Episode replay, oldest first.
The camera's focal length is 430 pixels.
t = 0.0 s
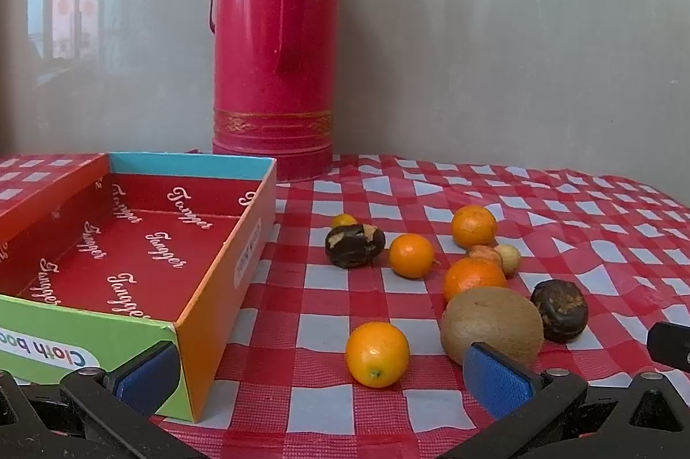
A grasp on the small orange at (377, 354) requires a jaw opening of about 3.1 centimetres.
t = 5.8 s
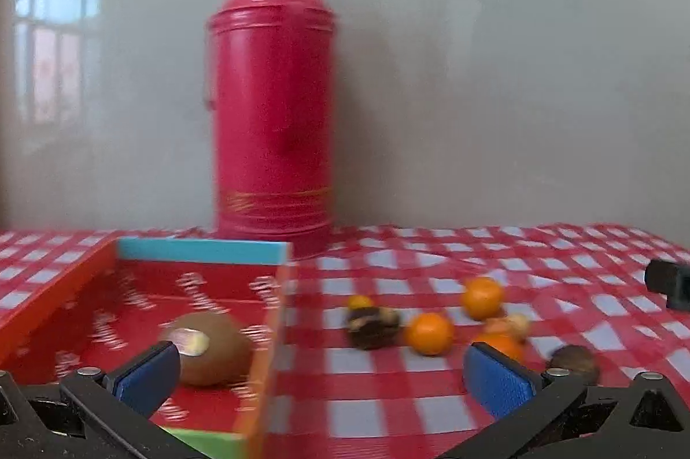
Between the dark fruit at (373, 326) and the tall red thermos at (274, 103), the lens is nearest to the dark fruit.
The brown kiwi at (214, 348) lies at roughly 25.1 centimetres from the camera.
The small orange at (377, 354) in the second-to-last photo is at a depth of 19.6 centimetres.
